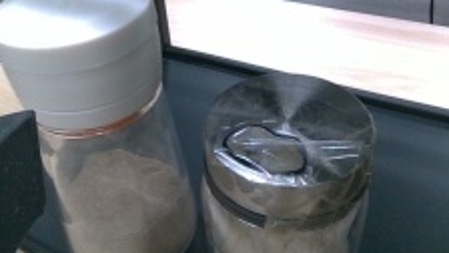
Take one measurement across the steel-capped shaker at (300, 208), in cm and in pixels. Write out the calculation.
True size ≈ 6.6 cm
Edge pixels: (203, 199), (363, 215)
Apparent size = √((363 − 203)² + (215 − 199)²) = 161 px
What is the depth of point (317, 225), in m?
0.17
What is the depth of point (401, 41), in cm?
46.3
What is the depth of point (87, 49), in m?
0.17
